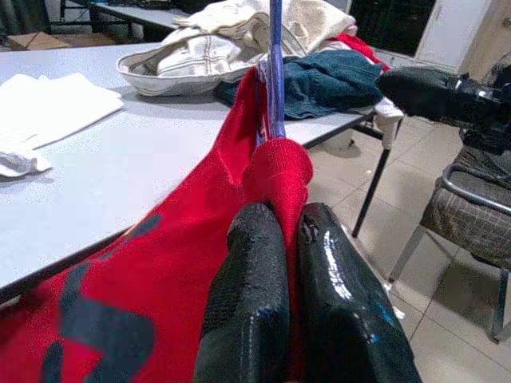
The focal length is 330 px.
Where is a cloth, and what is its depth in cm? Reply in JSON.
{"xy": [329, 81], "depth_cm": 62.7}
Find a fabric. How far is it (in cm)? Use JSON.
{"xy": [477, 227], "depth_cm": 102.0}
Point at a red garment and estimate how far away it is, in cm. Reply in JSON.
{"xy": [348, 39], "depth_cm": 84.9}
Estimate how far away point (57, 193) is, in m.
0.345
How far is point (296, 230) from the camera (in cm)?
7.9
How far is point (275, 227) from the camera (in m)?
0.076
